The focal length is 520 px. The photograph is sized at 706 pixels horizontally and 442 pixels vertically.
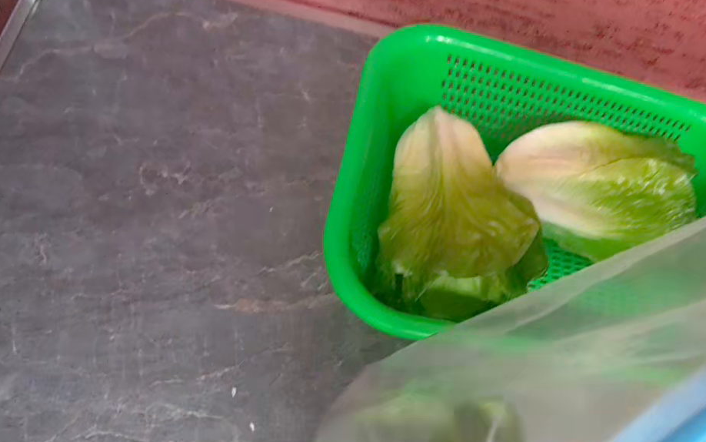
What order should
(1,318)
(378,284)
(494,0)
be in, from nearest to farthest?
(378,284) < (1,318) < (494,0)

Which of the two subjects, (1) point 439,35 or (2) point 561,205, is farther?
(1) point 439,35

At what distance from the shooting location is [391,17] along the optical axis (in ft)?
2.01

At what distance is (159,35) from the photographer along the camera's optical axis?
0.57 m

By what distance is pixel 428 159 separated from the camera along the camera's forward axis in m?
0.42

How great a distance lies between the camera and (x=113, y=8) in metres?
0.58

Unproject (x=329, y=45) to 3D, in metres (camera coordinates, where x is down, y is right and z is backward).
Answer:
(-0.167, -0.017, -0.578)

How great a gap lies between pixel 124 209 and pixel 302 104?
0.584 feet

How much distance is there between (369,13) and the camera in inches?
24.29

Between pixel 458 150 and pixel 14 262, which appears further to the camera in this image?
pixel 14 262

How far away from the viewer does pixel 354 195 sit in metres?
0.39

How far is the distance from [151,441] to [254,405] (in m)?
0.07

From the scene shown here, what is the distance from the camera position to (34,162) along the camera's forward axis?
49.8cm

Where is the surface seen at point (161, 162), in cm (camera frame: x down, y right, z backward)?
(-4.3, -15.6, -50.4)

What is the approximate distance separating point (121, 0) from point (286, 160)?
0.22 metres

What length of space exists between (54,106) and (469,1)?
399 mm

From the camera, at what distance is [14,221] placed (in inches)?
18.62
